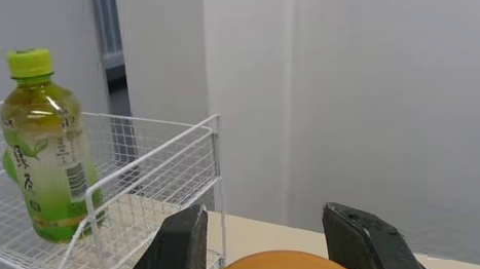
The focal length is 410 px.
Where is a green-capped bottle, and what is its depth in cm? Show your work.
Location: (48, 152)
Endpoints: (5, 154), (86, 135)
Span in pixels = √((86 − 5)² + (154 − 135)²) = 83 px
True span ≈ 6.6 cm
Depth = focal length × true span / span in pixels = 410 × 6.6 / 83 = 32.6 cm
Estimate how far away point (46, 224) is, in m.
0.336
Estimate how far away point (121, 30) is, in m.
0.815
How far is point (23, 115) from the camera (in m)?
0.302
